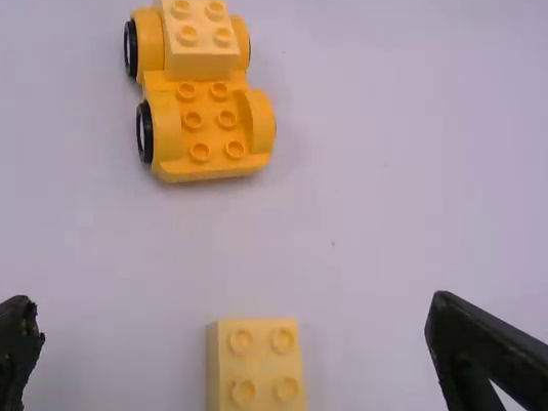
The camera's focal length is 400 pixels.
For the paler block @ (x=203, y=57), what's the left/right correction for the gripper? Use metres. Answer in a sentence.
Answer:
Measured left/right from the fingertips, the paler block @ (x=203, y=57) sits 0.013 m left.
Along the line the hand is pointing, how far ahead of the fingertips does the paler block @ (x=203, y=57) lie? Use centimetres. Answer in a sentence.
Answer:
The approach depth from the fingertips to the paler block @ (x=203, y=57) is about 11.0 cm.
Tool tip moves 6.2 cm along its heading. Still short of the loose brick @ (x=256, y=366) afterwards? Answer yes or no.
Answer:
no
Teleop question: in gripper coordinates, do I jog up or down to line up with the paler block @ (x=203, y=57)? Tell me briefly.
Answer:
Move the gripper up.
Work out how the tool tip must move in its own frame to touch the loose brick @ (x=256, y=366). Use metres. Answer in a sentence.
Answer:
Move the gripper 0.009 m right, 0.052 m down and 0.027 m forward.
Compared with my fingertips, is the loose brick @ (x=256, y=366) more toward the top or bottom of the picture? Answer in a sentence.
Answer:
The loose brick @ (x=256, y=366) is closer to the bottom edge than the fingertips.
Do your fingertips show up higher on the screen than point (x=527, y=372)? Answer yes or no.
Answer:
Yes.
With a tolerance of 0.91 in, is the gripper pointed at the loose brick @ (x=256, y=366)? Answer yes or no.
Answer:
no
